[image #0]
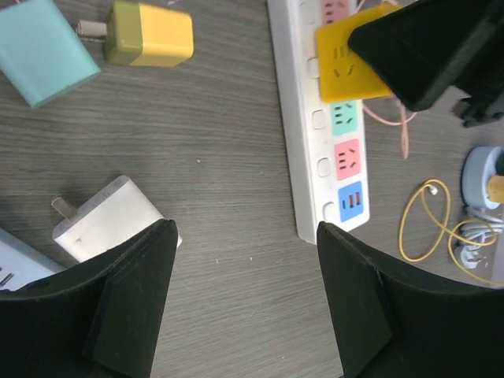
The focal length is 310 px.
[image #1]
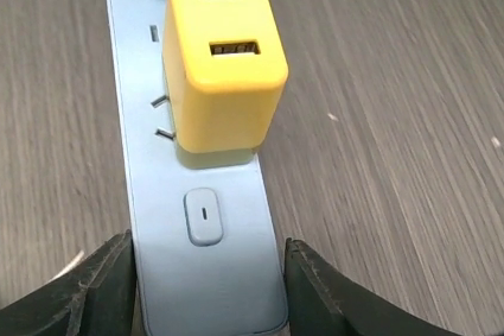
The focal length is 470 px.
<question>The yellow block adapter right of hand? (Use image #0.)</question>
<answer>no</answer>
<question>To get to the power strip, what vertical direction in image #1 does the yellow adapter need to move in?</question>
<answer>down</answer>
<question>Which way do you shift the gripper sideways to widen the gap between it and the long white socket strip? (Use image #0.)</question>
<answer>left</answer>
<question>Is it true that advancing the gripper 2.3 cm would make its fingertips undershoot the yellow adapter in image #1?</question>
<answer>no</answer>
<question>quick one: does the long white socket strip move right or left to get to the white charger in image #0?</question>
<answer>left</answer>
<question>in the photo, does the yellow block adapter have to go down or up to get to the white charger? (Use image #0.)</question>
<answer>down</answer>
